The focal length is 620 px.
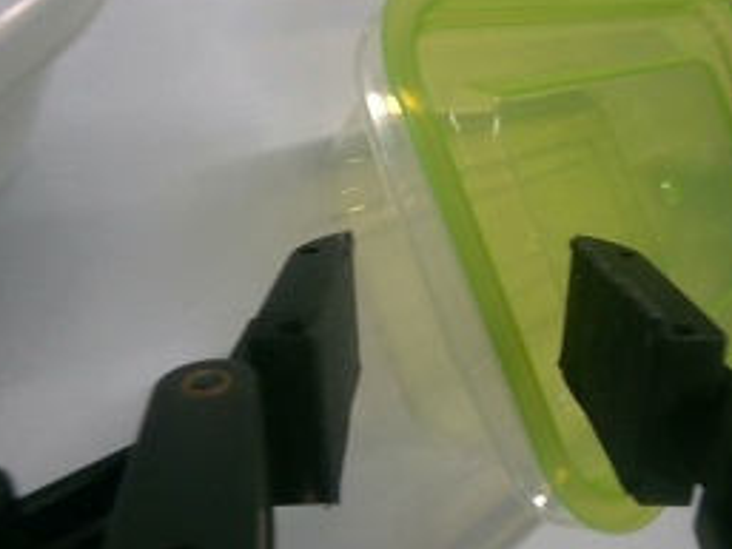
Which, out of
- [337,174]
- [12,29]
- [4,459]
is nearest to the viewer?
[12,29]

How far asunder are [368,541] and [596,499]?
0.054 metres

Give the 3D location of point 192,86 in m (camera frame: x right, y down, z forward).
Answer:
(-0.037, -0.040, 0.138)

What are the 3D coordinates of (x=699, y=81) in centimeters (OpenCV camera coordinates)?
(9.6, -5.6, 17.3)

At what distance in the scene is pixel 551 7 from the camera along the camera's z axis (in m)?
0.138

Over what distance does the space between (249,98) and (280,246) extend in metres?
0.035

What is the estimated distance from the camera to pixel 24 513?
0.212ft

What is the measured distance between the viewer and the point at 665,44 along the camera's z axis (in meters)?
0.168

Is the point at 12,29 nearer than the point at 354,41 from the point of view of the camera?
Yes

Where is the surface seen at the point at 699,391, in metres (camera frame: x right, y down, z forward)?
(0.043, 0.015, 0.075)

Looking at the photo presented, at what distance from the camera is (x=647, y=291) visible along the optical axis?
0.084 metres

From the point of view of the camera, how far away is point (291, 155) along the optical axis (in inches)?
5.79

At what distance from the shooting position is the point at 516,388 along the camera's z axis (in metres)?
0.100

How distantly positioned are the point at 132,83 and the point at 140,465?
3.67 inches

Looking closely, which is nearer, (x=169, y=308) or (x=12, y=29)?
(x=12, y=29)

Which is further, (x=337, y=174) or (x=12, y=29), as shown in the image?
(x=337, y=174)

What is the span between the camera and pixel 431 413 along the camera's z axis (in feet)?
0.495

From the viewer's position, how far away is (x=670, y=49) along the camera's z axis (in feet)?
0.555

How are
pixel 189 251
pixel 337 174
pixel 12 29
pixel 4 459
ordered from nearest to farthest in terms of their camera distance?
pixel 12 29 → pixel 4 459 → pixel 189 251 → pixel 337 174

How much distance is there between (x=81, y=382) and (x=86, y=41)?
0.067 m

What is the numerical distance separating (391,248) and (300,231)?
2.5cm

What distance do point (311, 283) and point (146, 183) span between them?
55 mm

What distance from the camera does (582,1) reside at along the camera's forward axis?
5.61 inches
